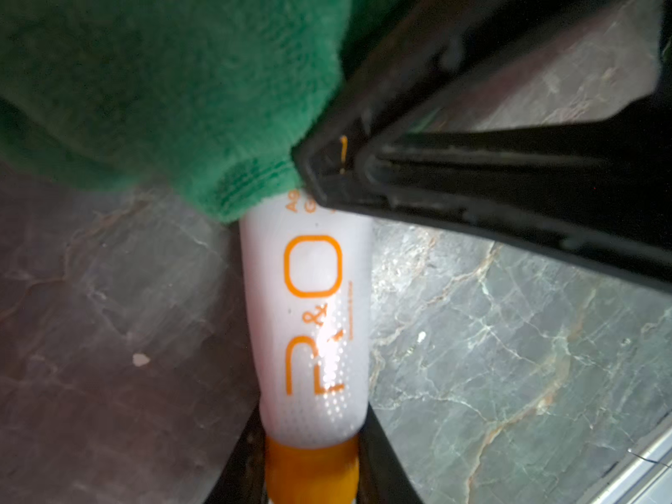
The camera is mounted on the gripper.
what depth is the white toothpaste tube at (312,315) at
In this image, the depth of the white toothpaste tube at (312,315) is roughly 6.6 cm.
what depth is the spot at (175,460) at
In this image, the depth of the spot at (175,460) is roughly 9.0 cm.
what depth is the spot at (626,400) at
In this image, the depth of the spot at (626,400) is roughly 14.4 cm.
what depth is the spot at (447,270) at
In this image, the depth of the spot at (447,270) is roughly 10.9 cm.
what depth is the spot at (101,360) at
In this image, the depth of the spot at (101,360) is roughly 8.0 cm.
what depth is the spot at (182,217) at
In this image, the depth of the spot at (182,217) is roughly 8.1 cm.
